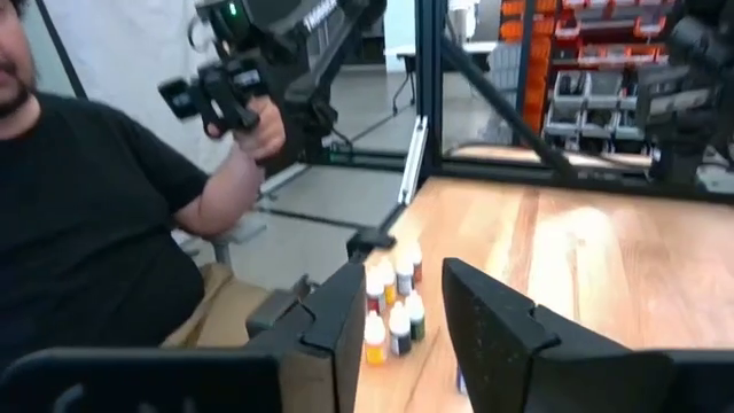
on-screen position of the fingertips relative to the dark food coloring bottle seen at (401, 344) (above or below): above
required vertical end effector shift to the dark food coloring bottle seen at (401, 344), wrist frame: 165 millimetres down
